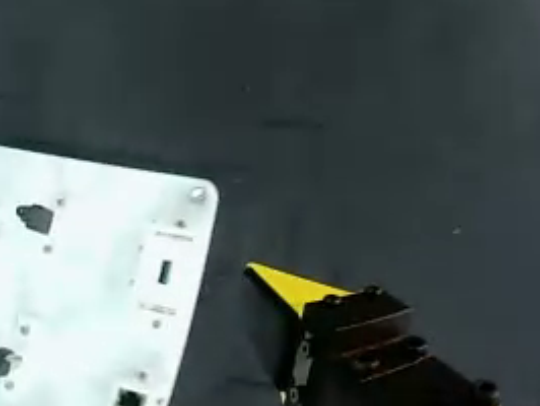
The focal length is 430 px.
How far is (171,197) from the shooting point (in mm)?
251

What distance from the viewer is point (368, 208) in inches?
10.31

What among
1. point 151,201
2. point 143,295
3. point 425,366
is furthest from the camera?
point 151,201

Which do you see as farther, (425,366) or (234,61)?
(234,61)

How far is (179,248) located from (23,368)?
12.5cm

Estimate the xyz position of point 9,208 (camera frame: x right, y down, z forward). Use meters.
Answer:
(-0.166, 0.008, 0.242)

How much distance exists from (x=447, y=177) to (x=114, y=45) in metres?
0.250

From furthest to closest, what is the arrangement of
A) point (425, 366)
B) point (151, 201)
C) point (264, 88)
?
point (264, 88), point (151, 201), point (425, 366)

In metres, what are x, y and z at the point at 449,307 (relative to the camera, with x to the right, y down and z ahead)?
(0.118, 0.068, 0.251)

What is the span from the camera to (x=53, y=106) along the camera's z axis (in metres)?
0.264

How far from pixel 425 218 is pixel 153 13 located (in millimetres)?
238

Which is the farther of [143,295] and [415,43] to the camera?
[415,43]

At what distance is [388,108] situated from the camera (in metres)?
0.277

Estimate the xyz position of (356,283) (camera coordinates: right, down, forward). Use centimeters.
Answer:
(5.4, 4.8, 25.1)

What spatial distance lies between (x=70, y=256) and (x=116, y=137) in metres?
0.083

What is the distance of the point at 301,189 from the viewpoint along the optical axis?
0.859 ft

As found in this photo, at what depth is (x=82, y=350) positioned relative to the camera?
227 millimetres

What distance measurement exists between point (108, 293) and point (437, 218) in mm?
206

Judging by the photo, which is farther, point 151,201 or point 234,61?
point 234,61

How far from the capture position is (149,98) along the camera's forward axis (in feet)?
0.885

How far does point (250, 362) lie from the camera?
0.238 metres

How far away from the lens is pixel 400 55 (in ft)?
0.943

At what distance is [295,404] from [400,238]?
0.184m
